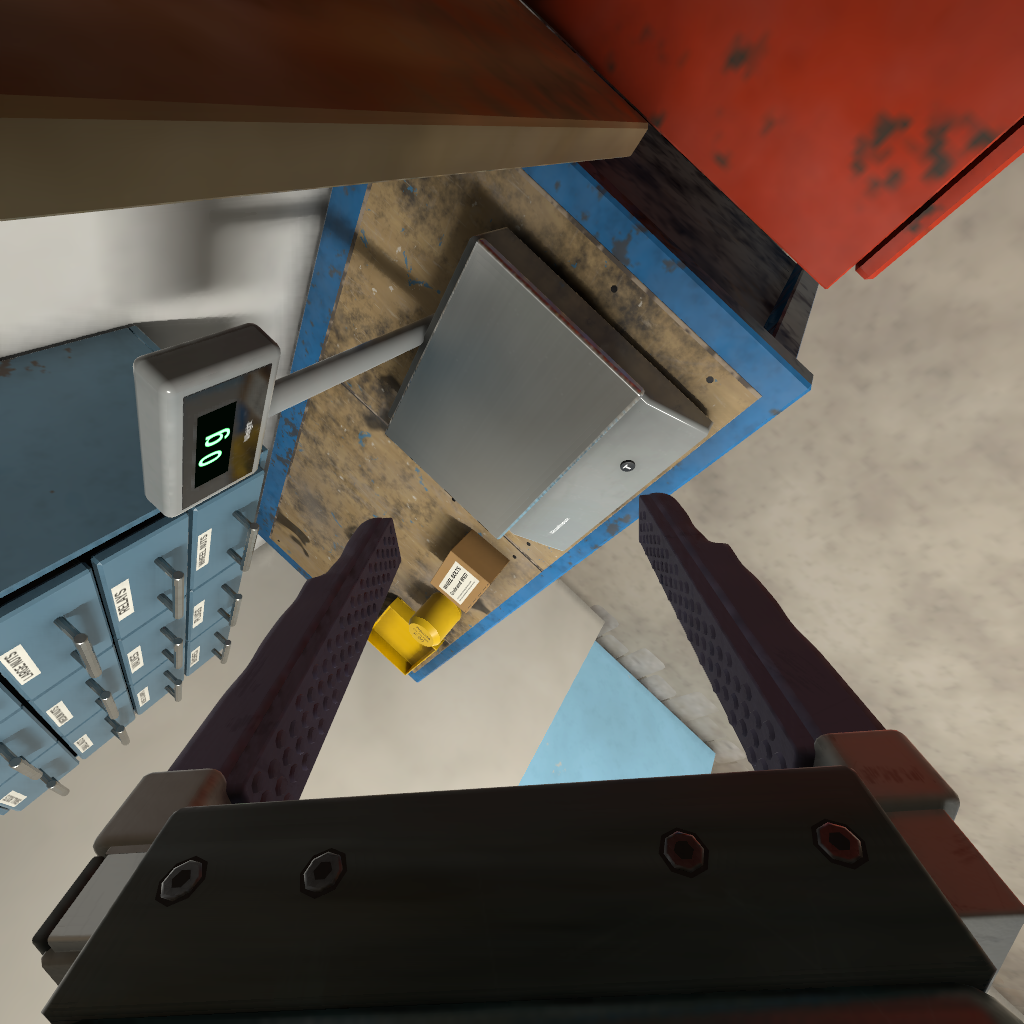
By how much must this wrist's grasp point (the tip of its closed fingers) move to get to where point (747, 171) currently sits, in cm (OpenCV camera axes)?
(13.5, -20.2, 12.1)

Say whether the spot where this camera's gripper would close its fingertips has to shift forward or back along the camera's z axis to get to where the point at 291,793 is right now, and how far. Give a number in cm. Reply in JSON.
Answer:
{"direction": "back", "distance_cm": 8.0}

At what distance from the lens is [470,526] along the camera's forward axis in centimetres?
90.8

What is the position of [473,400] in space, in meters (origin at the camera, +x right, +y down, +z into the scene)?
(-0.047, -0.137, 0.613)

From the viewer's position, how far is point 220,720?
87 mm

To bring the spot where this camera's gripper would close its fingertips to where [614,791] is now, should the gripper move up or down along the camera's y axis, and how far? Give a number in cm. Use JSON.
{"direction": "down", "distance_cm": 2.6}

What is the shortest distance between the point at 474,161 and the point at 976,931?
223mm

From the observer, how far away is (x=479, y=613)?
104.4 centimetres

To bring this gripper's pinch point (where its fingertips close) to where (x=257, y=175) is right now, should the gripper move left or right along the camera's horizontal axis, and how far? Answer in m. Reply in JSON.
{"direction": "left", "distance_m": 0.061}

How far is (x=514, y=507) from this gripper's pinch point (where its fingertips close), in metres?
0.509

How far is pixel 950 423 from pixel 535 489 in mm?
1147

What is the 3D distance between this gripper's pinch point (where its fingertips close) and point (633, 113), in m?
0.276

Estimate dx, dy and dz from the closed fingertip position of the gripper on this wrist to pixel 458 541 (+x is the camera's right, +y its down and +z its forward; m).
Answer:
(-0.103, 0.050, 0.781)

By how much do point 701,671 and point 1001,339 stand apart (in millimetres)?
1411

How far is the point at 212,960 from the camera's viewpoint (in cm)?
4.6

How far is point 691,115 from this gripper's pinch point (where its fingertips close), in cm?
28.2

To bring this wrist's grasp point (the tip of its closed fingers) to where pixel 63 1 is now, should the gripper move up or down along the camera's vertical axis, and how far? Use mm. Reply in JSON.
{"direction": "up", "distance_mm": 100}

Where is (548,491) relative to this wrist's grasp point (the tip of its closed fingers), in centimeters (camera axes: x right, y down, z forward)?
(4.6, -3.3, 49.0)

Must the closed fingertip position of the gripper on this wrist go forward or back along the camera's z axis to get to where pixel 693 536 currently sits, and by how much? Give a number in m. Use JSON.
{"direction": "back", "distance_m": 0.037}

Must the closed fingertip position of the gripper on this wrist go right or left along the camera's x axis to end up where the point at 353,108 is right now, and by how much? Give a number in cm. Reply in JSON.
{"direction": "left", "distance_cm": 4.2}
